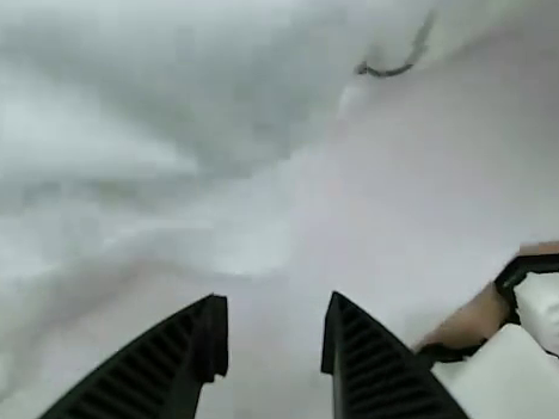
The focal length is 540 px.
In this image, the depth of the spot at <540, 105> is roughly 0.18m.
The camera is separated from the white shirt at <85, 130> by 0.15m.
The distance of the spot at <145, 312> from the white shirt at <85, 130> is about 0.07m.
